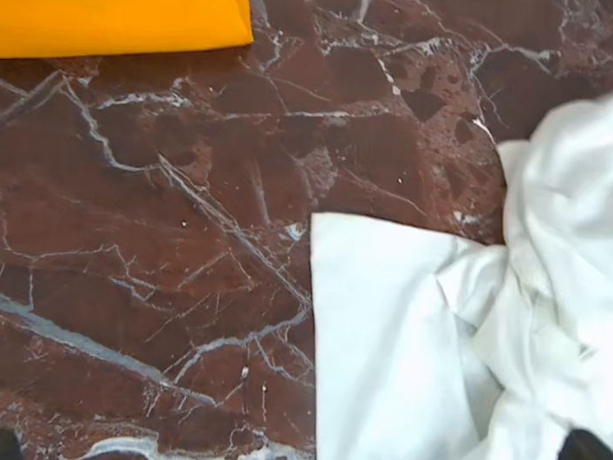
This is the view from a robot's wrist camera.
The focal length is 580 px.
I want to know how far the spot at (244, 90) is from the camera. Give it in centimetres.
About 37 centimetres

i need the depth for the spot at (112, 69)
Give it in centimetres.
About 36 centimetres

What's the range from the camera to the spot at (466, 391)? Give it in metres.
About 0.35 metres

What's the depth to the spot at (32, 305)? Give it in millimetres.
About 314 millimetres

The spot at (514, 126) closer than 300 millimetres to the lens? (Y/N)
N

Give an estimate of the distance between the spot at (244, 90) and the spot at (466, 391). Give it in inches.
About 8 inches

